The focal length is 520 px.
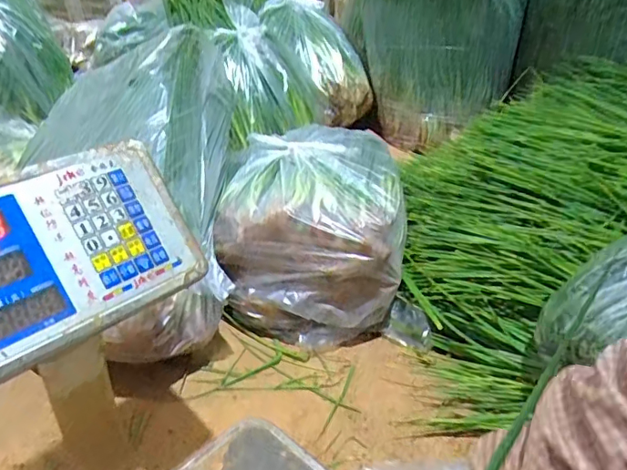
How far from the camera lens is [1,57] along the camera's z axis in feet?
3.882

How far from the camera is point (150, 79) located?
2.525 ft

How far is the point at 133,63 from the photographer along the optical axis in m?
0.791

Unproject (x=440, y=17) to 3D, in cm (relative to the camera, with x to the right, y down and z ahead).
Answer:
(28.4, -48.6, 116.1)

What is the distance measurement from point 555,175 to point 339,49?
78.0 centimetres

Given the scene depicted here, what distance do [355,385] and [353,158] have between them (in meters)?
0.358

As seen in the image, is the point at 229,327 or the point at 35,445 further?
the point at 229,327

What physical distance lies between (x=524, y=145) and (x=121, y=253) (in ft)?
2.428

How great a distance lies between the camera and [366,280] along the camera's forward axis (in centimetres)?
75.7

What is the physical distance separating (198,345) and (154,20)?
3.115ft

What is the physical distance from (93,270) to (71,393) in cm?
14.9

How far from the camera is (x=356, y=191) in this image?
77.4 cm

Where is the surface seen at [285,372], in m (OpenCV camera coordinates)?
(-0.042, 0.207, 0.780)

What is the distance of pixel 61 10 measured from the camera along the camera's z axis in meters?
2.236

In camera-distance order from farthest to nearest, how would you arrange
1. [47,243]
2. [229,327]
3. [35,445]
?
[229,327] > [35,445] > [47,243]

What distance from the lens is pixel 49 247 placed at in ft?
1.391

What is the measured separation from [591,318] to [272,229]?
1.370 feet

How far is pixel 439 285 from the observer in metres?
0.827

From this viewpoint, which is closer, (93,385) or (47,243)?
(47,243)

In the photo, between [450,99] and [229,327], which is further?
[450,99]

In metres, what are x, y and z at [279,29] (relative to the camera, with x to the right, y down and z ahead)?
(-0.093, -0.561, 1.418)

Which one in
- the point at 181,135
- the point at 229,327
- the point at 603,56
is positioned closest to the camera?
the point at 181,135

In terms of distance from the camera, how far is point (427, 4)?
1188 mm
